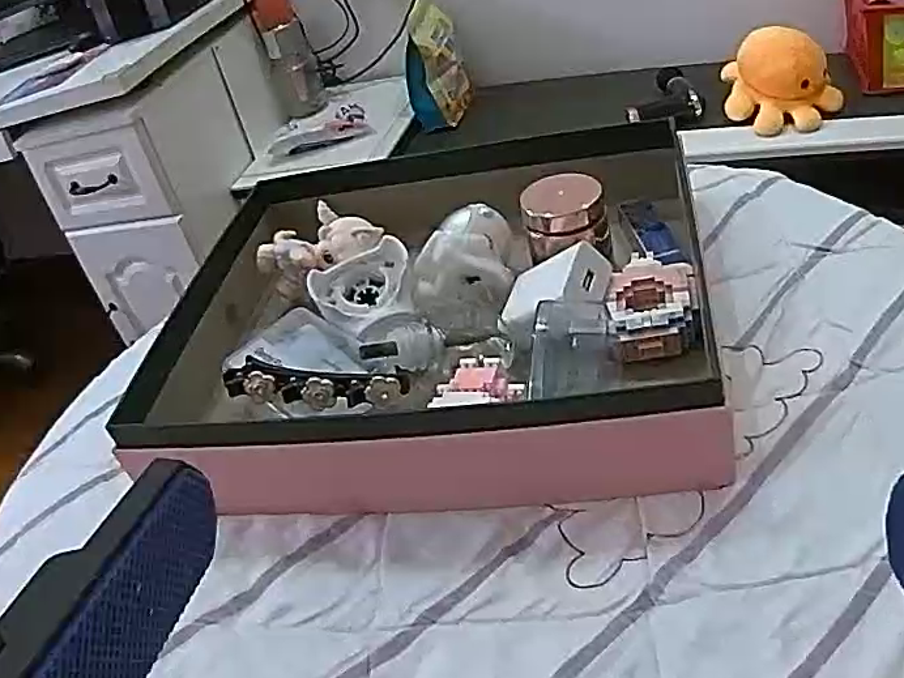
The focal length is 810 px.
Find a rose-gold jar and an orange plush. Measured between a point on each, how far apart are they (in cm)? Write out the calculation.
Rose-gold jar: at (563, 210), depth ≈ 42.1 cm
Orange plush: at (781, 68), depth ≈ 119.1 cm
Gap in the image plane ≈ 43.6 cm
Depth gap = 119.1 - 42.1 = 77.0 cm
Straight-line distance = sqrt(gap in the image plane^2 + depth gap^2) = sqrt(43.6^2 + 77.0^2) = 88.5 cm
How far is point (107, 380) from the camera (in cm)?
46.1
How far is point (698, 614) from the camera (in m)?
0.27
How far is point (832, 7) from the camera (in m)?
1.41
